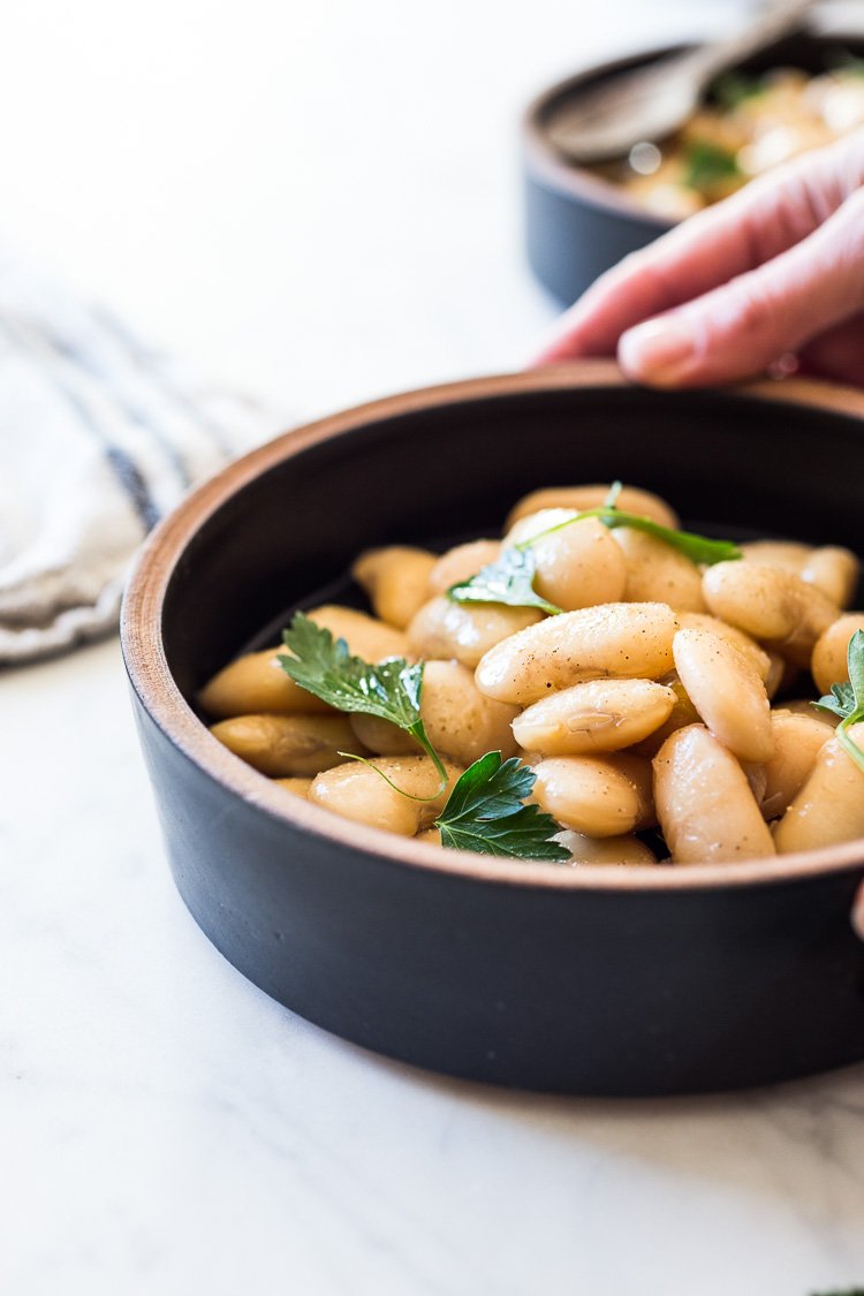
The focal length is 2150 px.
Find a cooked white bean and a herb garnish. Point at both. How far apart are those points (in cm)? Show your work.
Cooked white bean: pixel (581, 650), depth ≈ 33.7 cm
Herb garnish: pixel (522, 562), depth ≈ 36.5 cm
Gap across the image ≈ 1.7 cm
Depth gap = 36.5 - 33.7 = 2.8 cm
Straight-line distance = sqrt(gap across the image^2 + depth gap^2) = sqrt(1.7^2 + 2.8^2) = 3.3 cm
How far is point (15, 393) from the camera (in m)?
0.491
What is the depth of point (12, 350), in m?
0.507
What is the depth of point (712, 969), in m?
0.302
